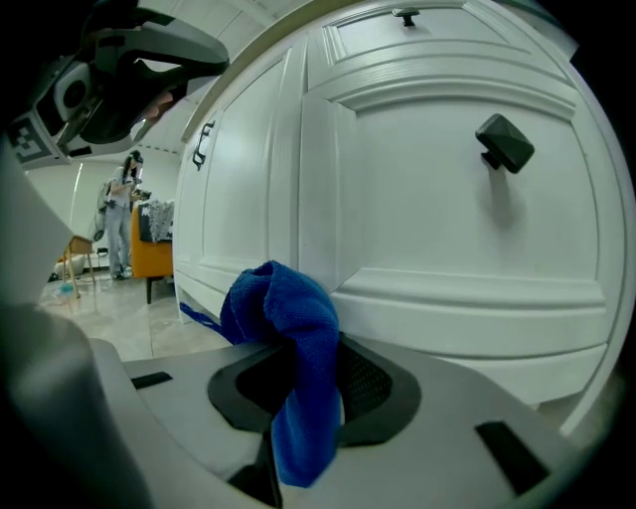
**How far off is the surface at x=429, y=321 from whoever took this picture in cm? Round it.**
7 centimetres

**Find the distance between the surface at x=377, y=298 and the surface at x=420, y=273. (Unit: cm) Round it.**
3 centimetres

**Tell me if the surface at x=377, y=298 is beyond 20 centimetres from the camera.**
no

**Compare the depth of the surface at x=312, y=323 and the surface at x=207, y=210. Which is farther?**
the surface at x=207, y=210

